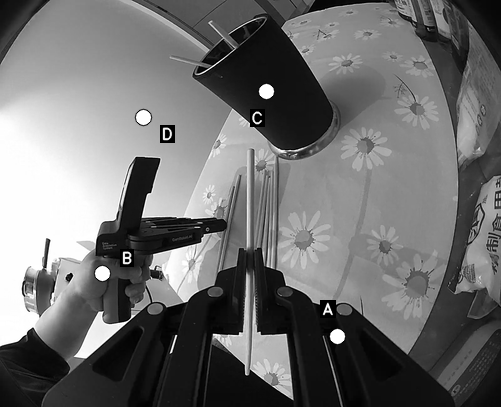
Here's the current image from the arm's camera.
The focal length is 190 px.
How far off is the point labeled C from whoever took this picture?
about 15.7 centimetres
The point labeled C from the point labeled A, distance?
about 19.0 centimetres
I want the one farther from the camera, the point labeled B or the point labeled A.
the point labeled B
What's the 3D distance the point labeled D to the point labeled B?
about 131.9 centimetres
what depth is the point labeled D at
about 110.7 centimetres
